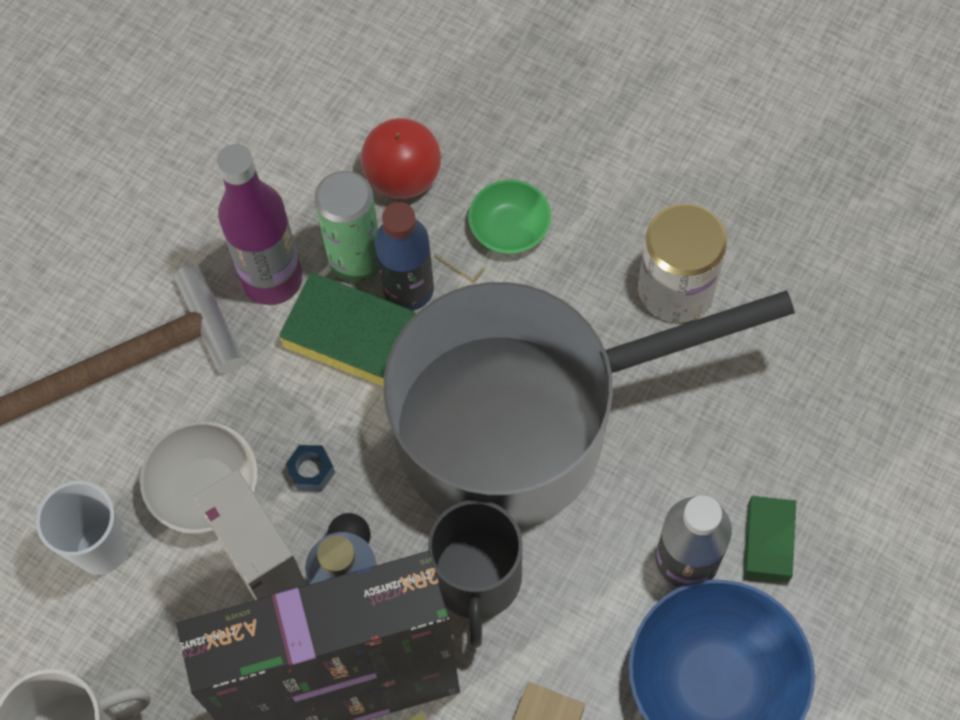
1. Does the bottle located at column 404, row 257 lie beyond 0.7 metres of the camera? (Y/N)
Y
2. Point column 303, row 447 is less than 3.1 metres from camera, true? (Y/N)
Y
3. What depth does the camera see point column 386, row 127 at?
Seen from the camera, point column 386, row 127 lies at a depth of 1.58 metres.
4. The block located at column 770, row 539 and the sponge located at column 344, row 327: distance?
Going straight from the block located at column 770, row 539 to the sponge located at column 344, row 327 covers 0.44 metres.
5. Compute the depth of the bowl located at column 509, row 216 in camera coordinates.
The camera is separated from the bowl located at column 509, row 216 by 1.62 metres.
